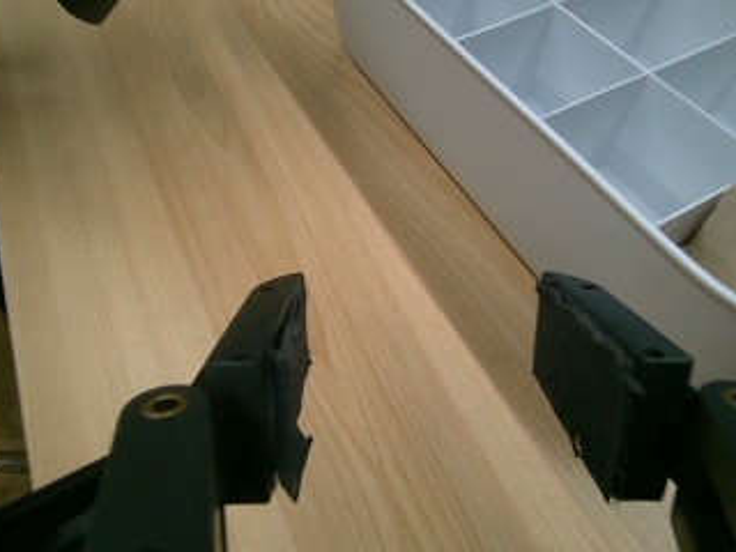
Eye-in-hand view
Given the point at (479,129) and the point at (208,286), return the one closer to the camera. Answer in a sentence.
The point at (479,129) sits closer.
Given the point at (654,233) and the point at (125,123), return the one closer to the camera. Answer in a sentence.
The point at (654,233) sits closer.
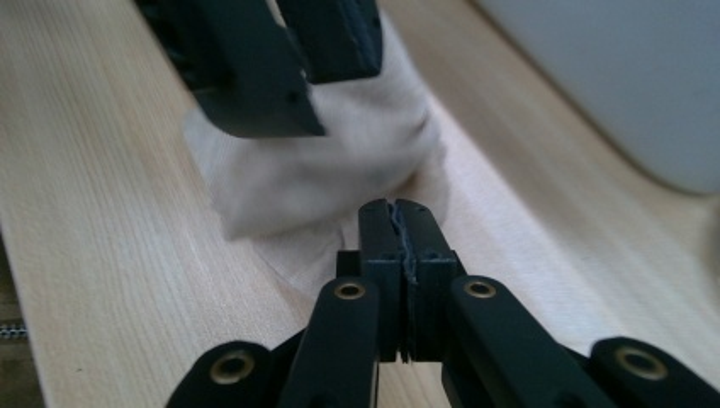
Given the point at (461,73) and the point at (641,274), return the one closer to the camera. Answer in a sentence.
The point at (641,274) sits closer.
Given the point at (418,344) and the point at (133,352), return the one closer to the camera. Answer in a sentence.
The point at (418,344) sits closer.
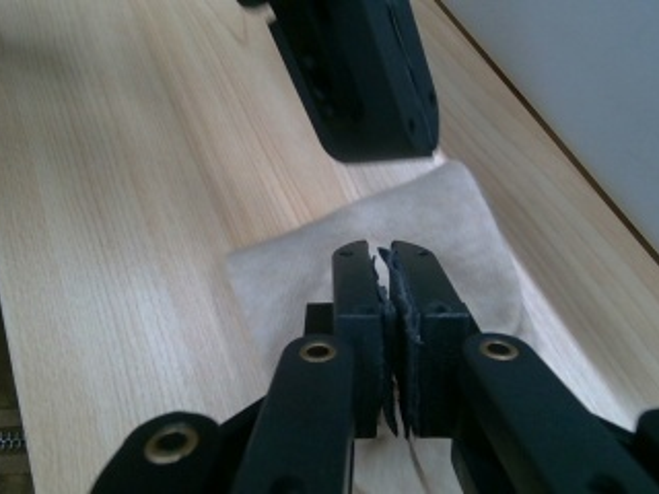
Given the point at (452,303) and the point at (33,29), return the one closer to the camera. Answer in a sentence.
The point at (452,303) sits closer.
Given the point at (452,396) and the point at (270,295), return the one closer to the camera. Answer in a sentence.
The point at (452,396) sits closer.
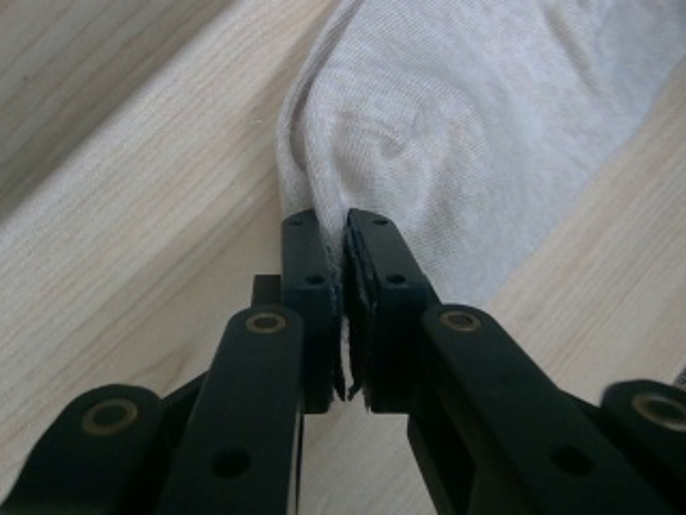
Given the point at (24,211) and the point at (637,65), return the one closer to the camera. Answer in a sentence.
The point at (24,211) sits closer.
